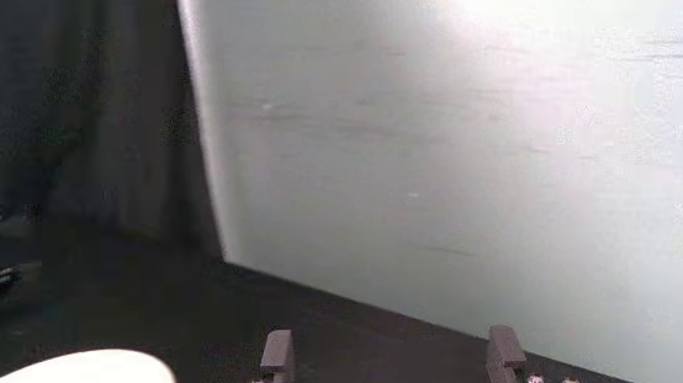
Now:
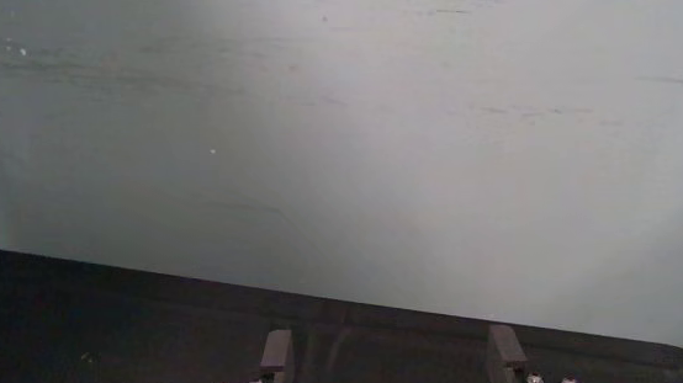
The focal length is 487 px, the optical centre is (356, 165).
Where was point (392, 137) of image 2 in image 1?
[597, 188]
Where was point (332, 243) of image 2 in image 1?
[526, 293]
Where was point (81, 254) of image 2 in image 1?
[298, 277]
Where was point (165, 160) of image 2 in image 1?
[371, 200]
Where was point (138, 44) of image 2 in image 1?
[355, 98]
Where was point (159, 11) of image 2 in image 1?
[374, 69]
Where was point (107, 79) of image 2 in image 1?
[328, 128]
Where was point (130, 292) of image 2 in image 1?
[341, 315]
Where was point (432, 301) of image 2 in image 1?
[641, 372]
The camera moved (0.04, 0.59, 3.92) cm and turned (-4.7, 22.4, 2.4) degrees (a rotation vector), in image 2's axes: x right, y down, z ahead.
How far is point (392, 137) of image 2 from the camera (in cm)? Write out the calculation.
Match in image 1: (597, 188)
Lens distortion: small
With the camera's turn undone = (597, 188) rotated by (4.7, -22.4, -2.4) degrees = (389, 142)
Shift in y = 142 - 137 = 5 px, too small to triangulate
Depth by eye ≈ 69.6 cm
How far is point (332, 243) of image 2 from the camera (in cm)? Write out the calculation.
Match in image 1: (526, 293)
Lens distortion: small
With the camera's turn undone = (526, 293) rotated by (4.7, -22.4, -2.4) degrees = (332, 242)
Shift in y = 242 - 243 = -1 px, too small to triangulate
Depth by eye ≈ 76.4 cm
